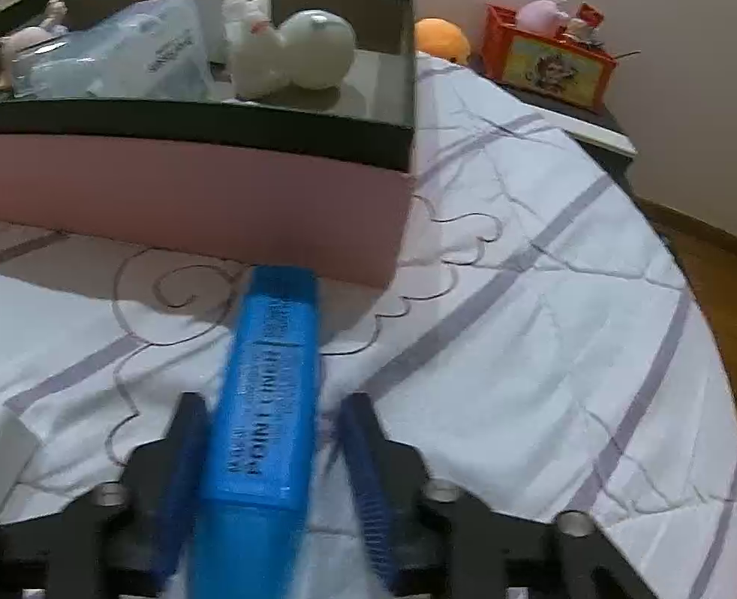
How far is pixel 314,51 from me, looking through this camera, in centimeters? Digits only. 20.1
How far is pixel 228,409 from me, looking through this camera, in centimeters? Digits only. 10.3
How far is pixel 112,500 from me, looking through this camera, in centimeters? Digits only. 6.4
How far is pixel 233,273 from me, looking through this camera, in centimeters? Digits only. 14.7
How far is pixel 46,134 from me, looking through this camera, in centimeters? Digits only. 11.6
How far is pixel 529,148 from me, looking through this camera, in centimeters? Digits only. 22.5
